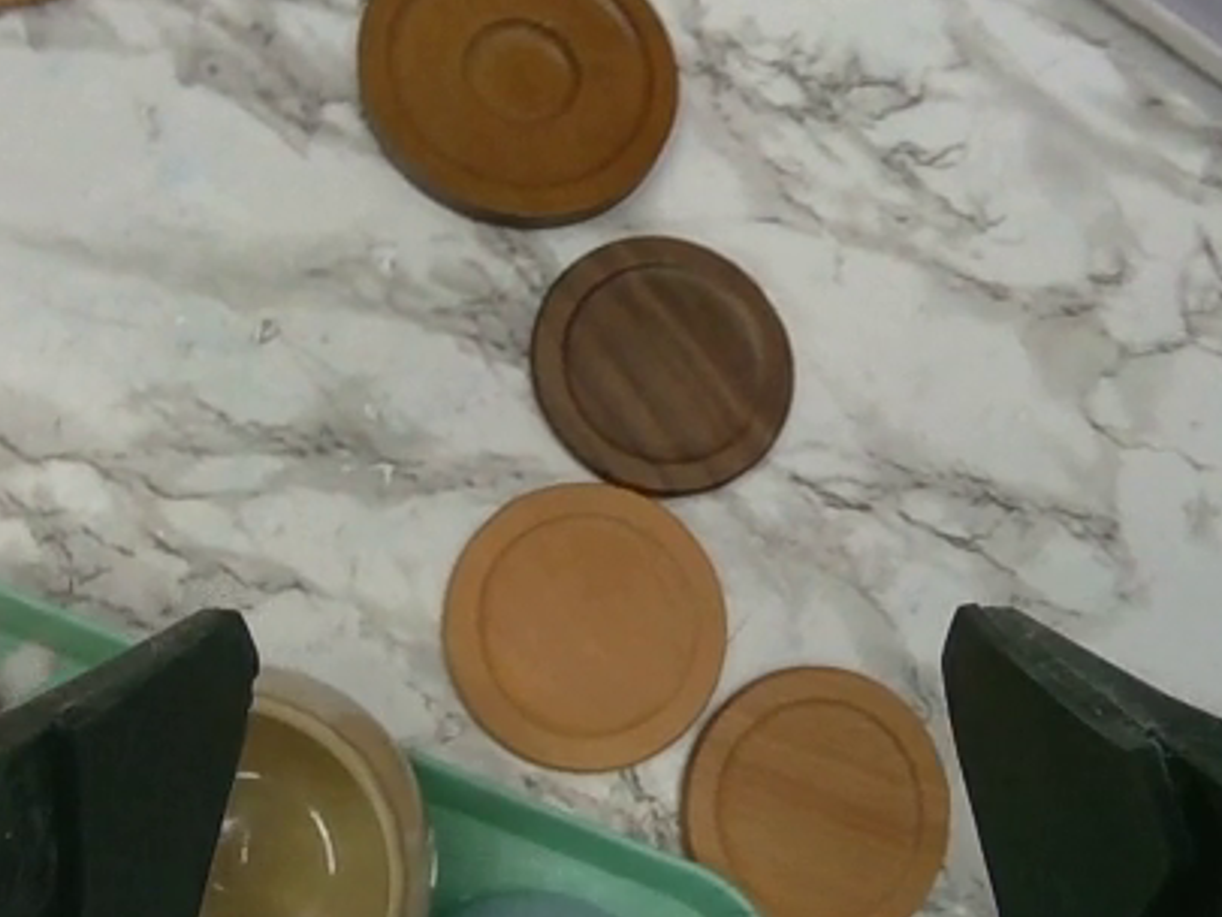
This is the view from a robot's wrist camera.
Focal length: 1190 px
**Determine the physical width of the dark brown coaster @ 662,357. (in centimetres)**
Somewhere near 9 cm.

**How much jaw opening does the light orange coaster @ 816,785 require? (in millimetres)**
My estimate is 89 mm.

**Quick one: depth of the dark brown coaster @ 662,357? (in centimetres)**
Roughly 40 cm from the viewpoint.

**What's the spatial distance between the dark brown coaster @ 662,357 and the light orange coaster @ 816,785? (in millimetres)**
The distance is about 148 mm.

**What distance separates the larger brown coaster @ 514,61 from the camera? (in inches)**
Roughly 16 in.

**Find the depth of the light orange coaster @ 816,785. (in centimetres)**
The depth is 38 cm.

